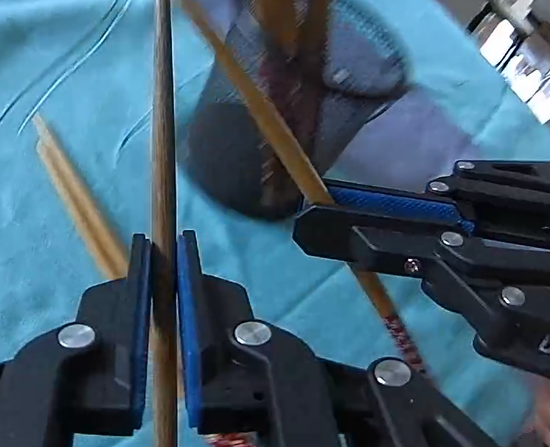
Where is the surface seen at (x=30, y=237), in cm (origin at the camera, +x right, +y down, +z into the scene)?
(-10.1, 0.9, 17.2)

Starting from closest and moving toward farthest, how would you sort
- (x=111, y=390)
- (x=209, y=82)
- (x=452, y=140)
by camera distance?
1. (x=111, y=390)
2. (x=209, y=82)
3. (x=452, y=140)

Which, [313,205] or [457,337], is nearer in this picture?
[313,205]

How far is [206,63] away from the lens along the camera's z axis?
27.7 cm

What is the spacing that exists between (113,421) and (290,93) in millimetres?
137

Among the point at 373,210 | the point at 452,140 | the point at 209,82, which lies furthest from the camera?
the point at 452,140

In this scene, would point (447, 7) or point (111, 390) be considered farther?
point (447, 7)

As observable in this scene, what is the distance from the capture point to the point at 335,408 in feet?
0.245

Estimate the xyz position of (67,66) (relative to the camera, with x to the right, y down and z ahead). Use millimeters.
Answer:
(-115, -86, 223)

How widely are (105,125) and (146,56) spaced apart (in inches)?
2.61

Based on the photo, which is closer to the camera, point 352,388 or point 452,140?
point 352,388

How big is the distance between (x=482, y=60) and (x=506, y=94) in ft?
0.179

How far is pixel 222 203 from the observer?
8.93 inches

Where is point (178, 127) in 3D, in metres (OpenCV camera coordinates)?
(-0.052, -0.052, 0.240)

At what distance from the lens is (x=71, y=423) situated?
0.066 meters

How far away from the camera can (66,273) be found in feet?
0.566

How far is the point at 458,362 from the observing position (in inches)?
9.58

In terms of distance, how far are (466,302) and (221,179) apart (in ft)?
0.455

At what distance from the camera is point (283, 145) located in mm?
144

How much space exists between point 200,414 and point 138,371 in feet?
0.046

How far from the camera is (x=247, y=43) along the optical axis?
16.9cm

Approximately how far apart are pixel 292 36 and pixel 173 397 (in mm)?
161

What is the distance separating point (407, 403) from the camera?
0.069 meters
